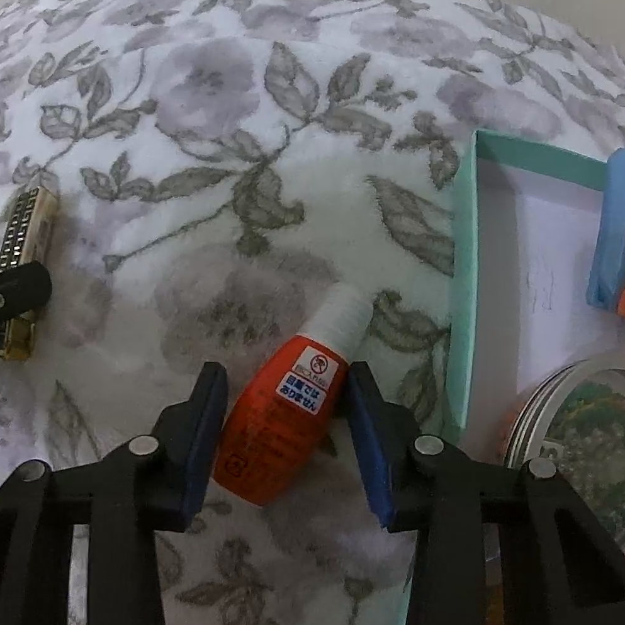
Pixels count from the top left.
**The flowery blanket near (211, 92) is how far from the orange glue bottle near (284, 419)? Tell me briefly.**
That's roughly 6.4 inches.

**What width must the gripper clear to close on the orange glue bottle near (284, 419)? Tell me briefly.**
My estimate is 1.0 inches.

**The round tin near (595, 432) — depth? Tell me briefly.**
The camera is 3.1 inches from the round tin near (595, 432).

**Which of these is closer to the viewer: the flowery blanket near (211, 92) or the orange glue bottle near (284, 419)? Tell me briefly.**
The closer one is the orange glue bottle.

